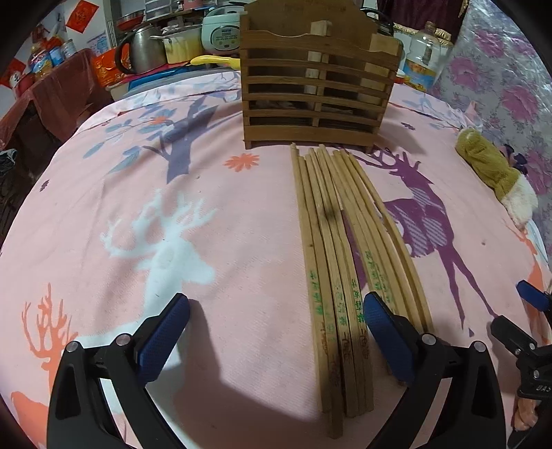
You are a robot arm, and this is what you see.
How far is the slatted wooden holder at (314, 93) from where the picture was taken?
15.9 cm

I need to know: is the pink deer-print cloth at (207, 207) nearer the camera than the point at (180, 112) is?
Yes

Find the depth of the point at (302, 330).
10.7 cm

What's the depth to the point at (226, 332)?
10.4 cm

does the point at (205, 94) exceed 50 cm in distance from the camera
No

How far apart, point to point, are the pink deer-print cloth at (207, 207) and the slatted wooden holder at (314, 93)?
13.8 cm

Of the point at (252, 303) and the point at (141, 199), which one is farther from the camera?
The point at (141, 199)

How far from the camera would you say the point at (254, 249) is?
13.3 cm

